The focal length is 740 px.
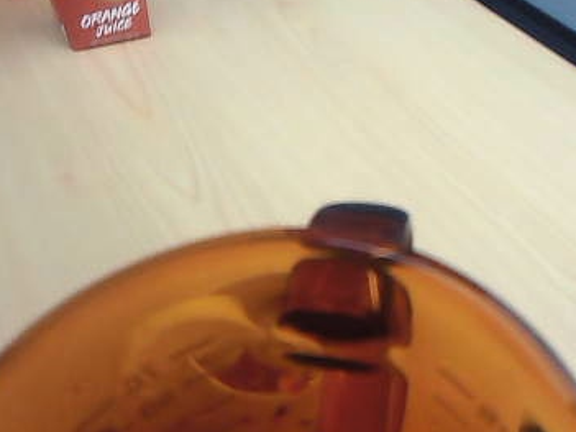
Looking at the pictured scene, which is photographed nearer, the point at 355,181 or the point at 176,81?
the point at 355,181

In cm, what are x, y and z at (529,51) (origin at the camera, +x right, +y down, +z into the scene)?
(23.4, -15.9, 69.6)

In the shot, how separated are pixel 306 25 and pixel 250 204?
0.898ft

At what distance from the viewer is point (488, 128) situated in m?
0.597

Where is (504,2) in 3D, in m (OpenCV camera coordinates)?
(0.704, -0.698, 2.338)

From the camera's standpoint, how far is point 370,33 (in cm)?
71.9

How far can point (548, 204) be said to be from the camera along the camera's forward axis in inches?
20.65

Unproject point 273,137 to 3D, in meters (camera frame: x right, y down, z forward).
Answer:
(-0.012, -0.062, 0.593)

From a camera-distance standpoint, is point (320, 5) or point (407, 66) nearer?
point (407, 66)

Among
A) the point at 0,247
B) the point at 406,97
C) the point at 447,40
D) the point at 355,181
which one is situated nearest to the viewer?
the point at 0,247

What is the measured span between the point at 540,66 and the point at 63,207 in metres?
0.434

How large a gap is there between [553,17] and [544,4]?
5.4 centimetres

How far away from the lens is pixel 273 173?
558mm

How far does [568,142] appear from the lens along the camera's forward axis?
58.2cm

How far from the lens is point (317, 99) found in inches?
24.92

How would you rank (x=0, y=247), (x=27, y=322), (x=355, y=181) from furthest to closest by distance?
(x=355, y=181), (x=0, y=247), (x=27, y=322)

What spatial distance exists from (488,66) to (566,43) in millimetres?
1647

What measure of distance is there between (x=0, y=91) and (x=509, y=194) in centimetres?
41.9

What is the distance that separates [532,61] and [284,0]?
265 millimetres

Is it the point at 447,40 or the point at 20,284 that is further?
the point at 447,40

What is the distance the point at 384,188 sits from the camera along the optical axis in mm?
543

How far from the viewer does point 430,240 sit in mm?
499

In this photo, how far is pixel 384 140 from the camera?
587mm
